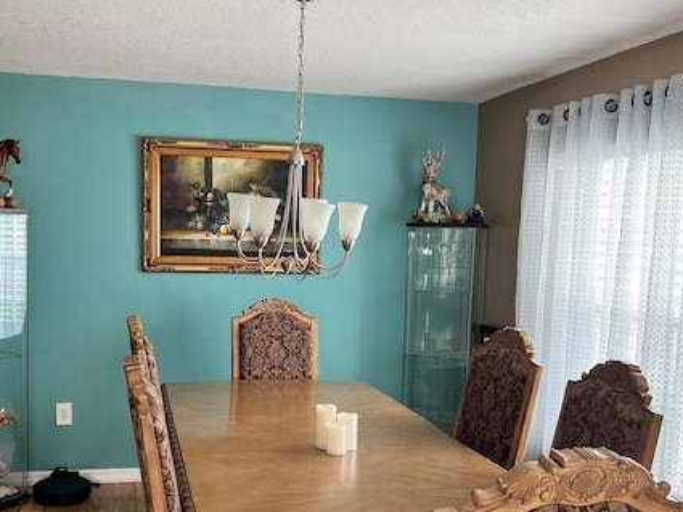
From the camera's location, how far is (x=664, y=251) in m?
3.10

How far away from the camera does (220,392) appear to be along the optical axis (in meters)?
3.29

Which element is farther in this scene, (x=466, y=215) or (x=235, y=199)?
(x=466, y=215)

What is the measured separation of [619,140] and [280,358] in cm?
189

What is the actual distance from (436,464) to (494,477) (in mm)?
189

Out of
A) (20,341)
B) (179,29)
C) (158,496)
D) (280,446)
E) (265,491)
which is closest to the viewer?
(158,496)

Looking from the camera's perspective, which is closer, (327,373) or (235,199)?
(235,199)

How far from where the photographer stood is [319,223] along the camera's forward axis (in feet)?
8.40

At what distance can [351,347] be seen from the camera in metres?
4.61

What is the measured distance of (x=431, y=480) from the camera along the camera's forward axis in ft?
7.17

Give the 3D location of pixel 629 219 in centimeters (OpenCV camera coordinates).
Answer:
(124, -15, 331)

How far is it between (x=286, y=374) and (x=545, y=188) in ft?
5.46

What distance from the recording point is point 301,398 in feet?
10.7

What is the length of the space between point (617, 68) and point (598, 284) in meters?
1.00

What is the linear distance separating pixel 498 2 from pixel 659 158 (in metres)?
0.98

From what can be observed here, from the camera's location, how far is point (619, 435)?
7.36 ft

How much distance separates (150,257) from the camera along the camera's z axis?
13.8ft

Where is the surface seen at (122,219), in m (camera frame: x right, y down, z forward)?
(-1.27, -0.21, 4.17)

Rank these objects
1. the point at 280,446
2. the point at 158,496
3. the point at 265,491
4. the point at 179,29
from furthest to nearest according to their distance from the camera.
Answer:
the point at 179,29, the point at 280,446, the point at 265,491, the point at 158,496

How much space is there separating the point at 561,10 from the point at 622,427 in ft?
5.16

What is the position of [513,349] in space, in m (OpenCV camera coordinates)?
(0.67, 0.37, 2.90)

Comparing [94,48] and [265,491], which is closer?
[265,491]

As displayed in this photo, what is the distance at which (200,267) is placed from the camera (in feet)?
14.0
